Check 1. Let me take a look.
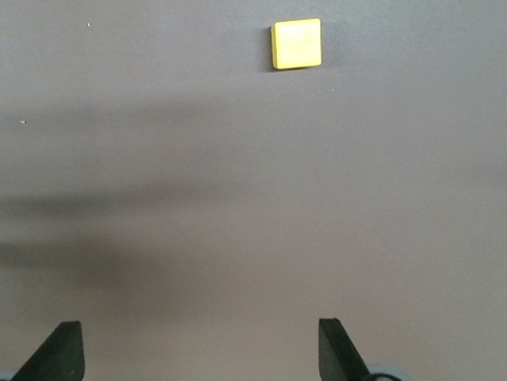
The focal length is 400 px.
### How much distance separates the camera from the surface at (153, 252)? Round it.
about 57 cm

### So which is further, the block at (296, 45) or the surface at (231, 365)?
the surface at (231, 365)

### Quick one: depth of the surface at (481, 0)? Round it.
about 48 cm

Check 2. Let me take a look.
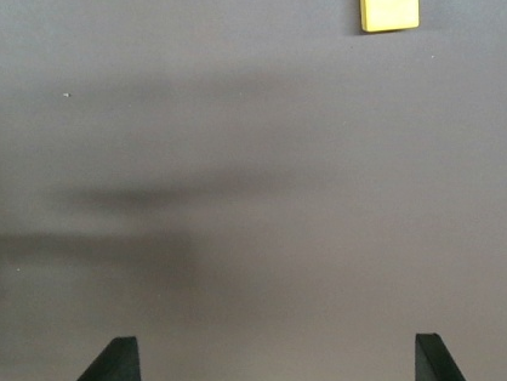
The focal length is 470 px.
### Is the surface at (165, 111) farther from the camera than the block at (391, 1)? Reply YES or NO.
YES

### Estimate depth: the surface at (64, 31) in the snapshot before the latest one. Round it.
about 47 cm

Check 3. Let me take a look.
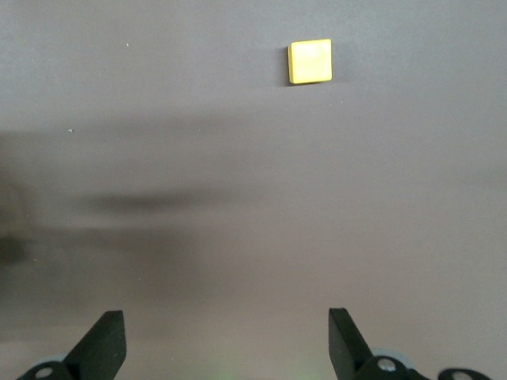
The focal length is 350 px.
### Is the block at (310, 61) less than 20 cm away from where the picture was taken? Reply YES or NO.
NO

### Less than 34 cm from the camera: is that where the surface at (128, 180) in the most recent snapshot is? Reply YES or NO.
NO

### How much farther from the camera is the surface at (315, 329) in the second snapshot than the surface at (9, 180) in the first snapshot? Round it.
8 cm

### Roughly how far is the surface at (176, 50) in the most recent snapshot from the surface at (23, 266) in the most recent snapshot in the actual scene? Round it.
about 45 cm

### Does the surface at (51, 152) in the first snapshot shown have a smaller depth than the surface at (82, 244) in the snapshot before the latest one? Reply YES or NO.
YES

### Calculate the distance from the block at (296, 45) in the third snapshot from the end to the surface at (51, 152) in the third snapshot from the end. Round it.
about 34 cm

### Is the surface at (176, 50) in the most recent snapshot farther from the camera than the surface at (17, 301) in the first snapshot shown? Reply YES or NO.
NO

